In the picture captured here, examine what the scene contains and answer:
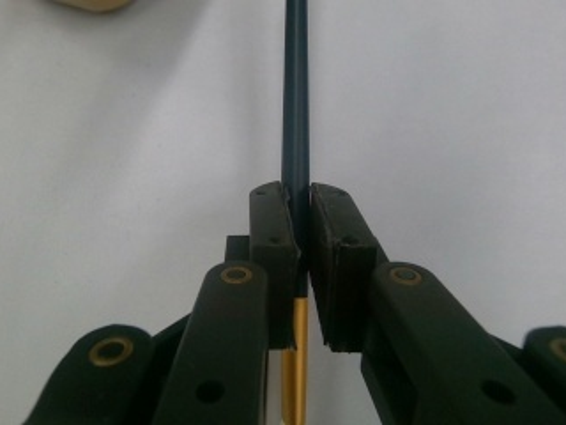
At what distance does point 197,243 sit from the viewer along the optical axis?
0.118 metres

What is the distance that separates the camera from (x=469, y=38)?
139mm

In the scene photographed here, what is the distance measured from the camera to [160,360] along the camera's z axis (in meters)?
0.060

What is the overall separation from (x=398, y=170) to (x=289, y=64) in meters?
0.050

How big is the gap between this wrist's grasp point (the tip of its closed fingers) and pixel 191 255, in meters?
0.033

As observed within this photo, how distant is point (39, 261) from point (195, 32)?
8.9 centimetres

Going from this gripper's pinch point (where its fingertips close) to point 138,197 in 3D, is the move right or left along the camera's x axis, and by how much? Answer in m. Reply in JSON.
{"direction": "left", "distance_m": 0.048}

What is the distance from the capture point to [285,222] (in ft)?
0.275

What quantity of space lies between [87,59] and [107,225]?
0.056 metres

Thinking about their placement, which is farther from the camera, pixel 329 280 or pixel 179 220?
pixel 179 220

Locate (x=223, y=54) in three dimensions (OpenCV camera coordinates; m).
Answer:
(-0.020, -0.053, 0.128)

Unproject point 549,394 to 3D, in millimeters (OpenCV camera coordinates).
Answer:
(37, 26, 56)

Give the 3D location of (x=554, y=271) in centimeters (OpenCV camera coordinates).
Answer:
(8.8, 1.9, 13.0)

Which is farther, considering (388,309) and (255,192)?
(255,192)

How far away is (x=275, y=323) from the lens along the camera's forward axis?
0.079m

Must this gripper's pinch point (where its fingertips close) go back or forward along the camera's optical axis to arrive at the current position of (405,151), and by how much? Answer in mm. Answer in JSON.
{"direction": "forward", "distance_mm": 18}

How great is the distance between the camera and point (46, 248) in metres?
0.113

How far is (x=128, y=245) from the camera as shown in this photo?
0.380 ft

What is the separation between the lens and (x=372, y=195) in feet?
0.416

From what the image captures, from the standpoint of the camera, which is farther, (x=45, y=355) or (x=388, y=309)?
(x=45, y=355)

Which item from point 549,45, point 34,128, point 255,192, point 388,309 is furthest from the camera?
point 549,45

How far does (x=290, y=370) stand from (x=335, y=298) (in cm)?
2.6

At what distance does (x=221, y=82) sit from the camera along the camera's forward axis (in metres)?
0.127

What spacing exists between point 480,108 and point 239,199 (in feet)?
0.289

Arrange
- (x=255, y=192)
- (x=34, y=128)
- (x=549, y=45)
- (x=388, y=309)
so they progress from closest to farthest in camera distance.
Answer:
1. (x=388, y=309)
2. (x=255, y=192)
3. (x=34, y=128)
4. (x=549, y=45)

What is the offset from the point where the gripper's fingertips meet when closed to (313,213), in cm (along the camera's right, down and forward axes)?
(0.5, -0.2, -1.8)

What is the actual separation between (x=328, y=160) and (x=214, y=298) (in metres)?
0.074
